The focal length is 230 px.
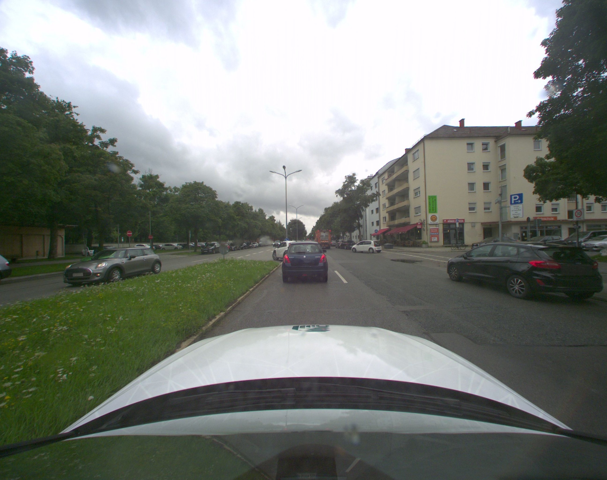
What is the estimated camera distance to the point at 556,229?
3013 cm

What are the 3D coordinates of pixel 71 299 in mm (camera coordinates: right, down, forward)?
(-5191, 1322, 4981)

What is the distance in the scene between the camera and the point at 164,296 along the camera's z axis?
548cm

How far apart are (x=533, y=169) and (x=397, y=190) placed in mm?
24904

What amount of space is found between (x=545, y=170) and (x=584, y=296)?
45.6 feet

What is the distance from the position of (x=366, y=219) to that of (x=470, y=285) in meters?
55.6

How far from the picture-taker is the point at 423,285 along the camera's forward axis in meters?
7.46

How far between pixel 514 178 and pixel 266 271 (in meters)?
35.5

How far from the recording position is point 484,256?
7.08 meters

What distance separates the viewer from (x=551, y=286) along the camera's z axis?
5404 mm

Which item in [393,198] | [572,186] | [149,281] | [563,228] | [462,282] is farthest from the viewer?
[393,198]

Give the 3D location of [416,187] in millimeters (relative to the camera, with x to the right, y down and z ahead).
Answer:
(16211, -7580, 33987)

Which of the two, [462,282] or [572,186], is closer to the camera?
[462,282]

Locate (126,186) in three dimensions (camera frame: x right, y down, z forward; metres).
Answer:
(-15.92, -4.49, 19.91)

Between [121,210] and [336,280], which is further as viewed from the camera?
[121,210]

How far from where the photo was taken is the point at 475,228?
30.9m

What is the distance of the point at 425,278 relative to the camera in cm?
884

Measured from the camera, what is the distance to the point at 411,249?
29.5 meters

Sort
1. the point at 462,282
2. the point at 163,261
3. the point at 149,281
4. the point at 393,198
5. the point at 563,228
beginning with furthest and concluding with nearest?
the point at 393,198, the point at 563,228, the point at 163,261, the point at 462,282, the point at 149,281

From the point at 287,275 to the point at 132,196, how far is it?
18.3 metres

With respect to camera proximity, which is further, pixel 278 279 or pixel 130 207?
pixel 130 207

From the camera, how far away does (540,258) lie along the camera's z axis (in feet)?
18.4

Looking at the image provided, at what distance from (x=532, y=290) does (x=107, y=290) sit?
11076 millimetres
